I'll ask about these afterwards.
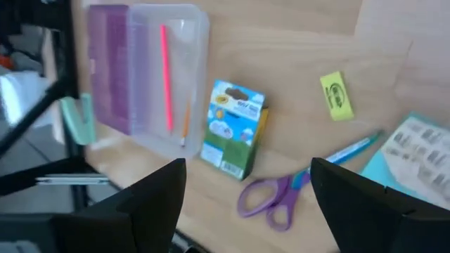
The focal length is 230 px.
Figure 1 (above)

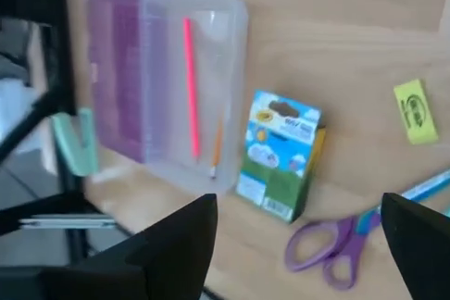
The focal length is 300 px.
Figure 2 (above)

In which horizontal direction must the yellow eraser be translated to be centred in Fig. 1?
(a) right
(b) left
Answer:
b
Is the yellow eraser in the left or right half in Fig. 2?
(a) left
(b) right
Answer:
b
